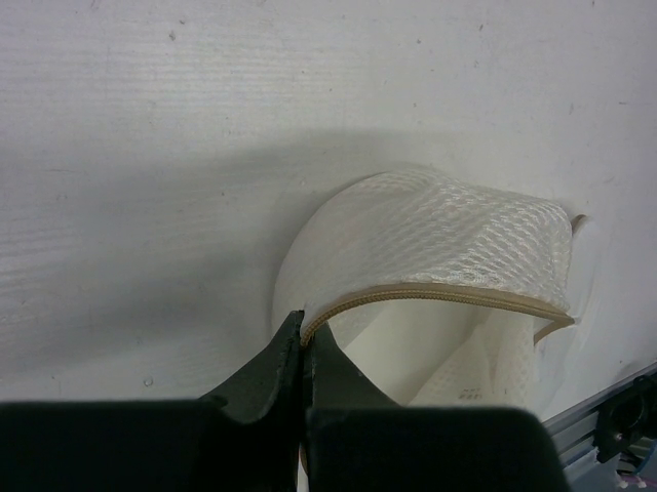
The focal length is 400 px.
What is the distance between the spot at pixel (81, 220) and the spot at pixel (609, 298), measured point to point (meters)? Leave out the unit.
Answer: 0.409
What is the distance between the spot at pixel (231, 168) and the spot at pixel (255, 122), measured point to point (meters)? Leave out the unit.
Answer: 0.022
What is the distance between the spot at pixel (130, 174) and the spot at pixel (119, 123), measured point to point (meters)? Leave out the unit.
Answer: 0.019
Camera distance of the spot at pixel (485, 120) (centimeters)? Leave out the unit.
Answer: 23.3
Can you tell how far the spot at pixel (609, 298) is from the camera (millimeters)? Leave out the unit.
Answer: 361
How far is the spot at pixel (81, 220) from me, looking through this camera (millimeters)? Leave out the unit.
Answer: 149
